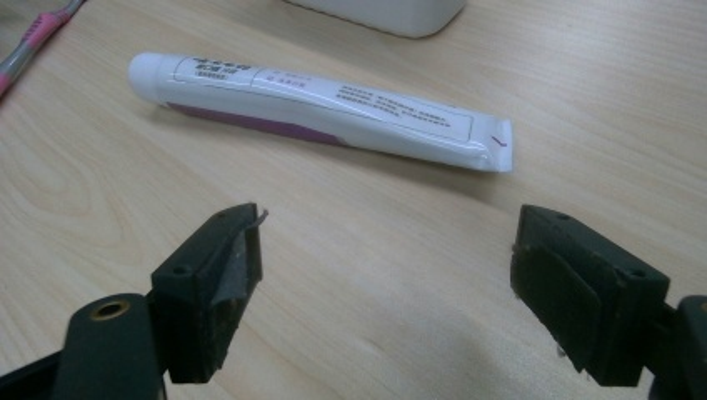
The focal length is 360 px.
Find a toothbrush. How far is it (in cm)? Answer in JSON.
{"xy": [50, 20], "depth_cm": 26.8}
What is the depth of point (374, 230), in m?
0.157
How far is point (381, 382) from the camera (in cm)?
12.4
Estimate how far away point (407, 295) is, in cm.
14.0
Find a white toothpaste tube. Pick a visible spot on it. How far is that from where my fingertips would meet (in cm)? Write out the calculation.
Where the fingertips would meet: pixel (381, 220), depth ≈ 11.2 cm
White toothpaste tube: pixel (292, 104), depth ≈ 17.0 cm
Forward = object depth - fingertip depth = 17.0 - 11.2 = 5.8 cm
Right of the fingertips ≈ -3.7 cm
Down from the fingertips ≈ -5.1 cm
Total distance = √(forward² + right² + down²) = √(5.8² + (-3.7)² + (-5.1)²) = 8.6 cm
